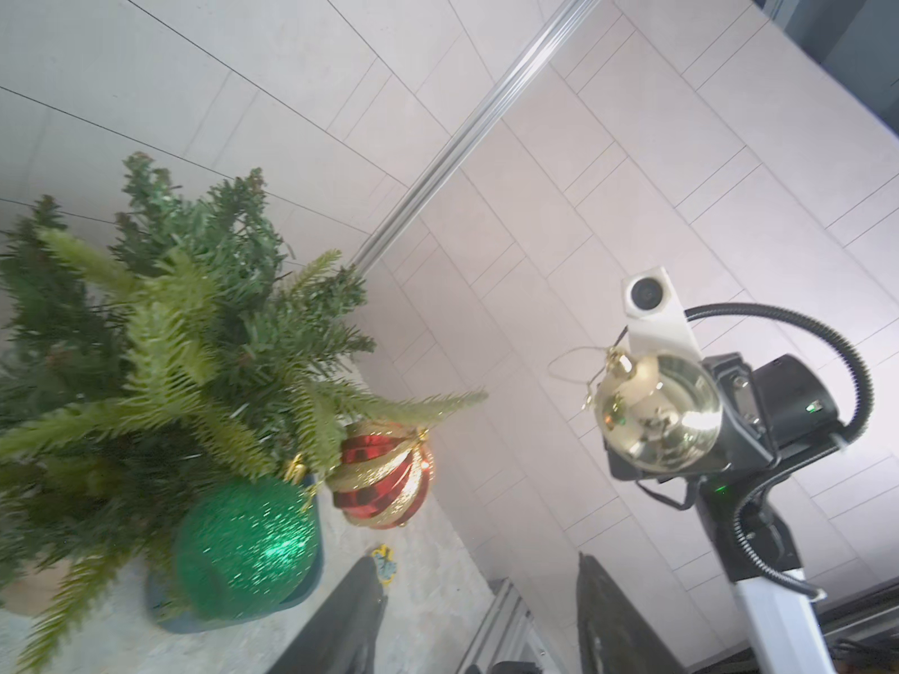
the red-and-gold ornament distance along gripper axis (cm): 9.5
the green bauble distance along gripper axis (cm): 4.1
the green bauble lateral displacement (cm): left by 9.5
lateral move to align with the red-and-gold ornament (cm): left by 5.7
